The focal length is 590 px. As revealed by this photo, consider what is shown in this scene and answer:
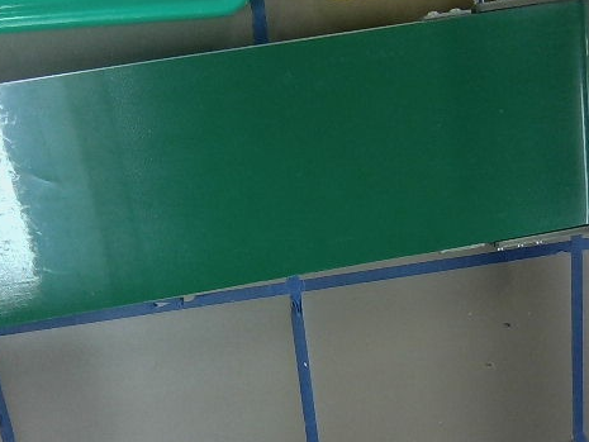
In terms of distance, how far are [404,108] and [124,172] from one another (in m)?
0.18

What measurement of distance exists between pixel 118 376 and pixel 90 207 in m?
0.16

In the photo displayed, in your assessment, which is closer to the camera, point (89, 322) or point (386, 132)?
point (386, 132)

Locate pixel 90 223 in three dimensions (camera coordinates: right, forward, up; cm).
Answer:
(-12.9, 38.2, -0.2)

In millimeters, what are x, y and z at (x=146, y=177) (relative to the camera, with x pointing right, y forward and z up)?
(-93, 379, 27)

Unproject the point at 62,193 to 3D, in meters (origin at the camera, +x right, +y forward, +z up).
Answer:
(-0.144, 0.378, 0.017)

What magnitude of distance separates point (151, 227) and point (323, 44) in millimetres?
158

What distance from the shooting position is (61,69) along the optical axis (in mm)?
431

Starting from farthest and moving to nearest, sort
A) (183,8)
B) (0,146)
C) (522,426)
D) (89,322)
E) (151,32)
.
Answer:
(522,426), (89,322), (151,32), (183,8), (0,146)

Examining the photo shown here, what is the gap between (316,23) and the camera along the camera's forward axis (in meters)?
0.43

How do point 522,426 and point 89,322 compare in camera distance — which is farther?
point 522,426

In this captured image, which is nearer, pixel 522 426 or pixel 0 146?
pixel 0 146

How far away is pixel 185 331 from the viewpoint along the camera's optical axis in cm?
46.9

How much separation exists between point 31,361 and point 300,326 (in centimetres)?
21.2

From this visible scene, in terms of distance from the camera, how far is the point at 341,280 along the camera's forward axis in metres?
0.47

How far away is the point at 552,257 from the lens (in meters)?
0.48

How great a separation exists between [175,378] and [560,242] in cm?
33.3

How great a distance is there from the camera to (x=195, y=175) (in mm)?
380

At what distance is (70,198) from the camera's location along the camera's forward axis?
0.38 m

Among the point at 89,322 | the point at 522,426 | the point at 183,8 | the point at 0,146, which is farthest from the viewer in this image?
the point at 522,426

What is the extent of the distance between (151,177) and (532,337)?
13.27 inches

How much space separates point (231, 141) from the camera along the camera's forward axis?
37.8 centimetres

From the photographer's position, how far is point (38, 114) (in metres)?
0.37
